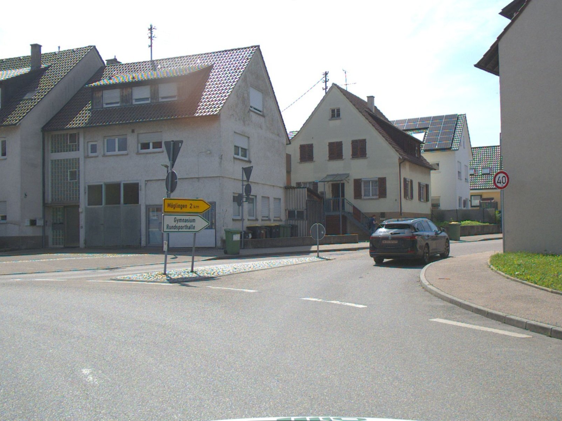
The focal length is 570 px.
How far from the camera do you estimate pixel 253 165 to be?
103ft

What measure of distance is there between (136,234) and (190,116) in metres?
6.53

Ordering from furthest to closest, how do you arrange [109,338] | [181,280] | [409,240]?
1. [409,240]
2. [181,280]
3. [109,338]

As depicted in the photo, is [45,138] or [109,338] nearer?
[109,338]

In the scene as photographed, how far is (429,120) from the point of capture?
171 feet

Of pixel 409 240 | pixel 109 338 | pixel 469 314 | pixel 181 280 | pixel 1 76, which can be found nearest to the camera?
pixel 109 338

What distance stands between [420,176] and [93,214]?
2452cm

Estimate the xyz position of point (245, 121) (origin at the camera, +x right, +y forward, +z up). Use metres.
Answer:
(-1.92, 30.60, 4.57)

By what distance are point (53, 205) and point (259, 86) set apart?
13.0 metres

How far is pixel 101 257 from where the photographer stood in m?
23.8

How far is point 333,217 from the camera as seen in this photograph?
3891 cm

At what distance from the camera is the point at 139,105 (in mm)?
30664

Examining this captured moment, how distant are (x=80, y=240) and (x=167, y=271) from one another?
48.0 ft

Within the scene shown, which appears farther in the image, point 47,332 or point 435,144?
point 435,144

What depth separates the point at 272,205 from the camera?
34163mm

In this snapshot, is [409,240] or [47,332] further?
[409,240]

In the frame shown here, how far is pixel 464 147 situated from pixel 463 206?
529 cm

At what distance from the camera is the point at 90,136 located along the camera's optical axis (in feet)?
100

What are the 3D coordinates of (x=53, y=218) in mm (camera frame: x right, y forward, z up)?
(-12553, 31614, -410)

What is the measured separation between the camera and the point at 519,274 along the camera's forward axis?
12.8 meters

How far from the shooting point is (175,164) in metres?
28.7

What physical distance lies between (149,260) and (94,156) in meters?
10.4

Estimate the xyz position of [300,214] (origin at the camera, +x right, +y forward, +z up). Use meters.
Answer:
(1.46, 41.29, -0.26)
